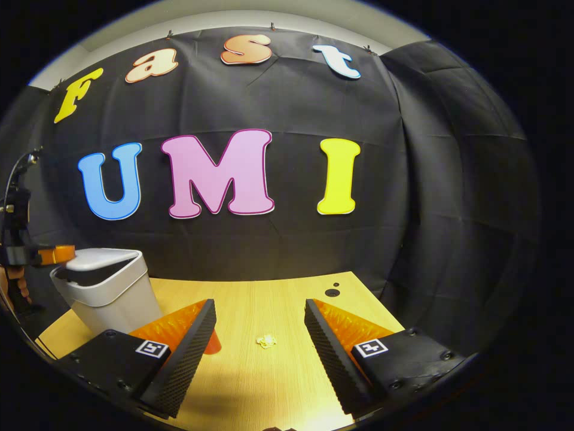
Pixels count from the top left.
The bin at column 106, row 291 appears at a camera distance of 18.7 cm.
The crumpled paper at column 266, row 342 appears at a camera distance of 39.0 cm.
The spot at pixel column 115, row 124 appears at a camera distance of 39.1 cm.
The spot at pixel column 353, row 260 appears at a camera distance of 77.5 cm.
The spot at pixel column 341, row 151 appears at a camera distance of 60.3 cm.
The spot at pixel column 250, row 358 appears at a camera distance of 33.2 cm.
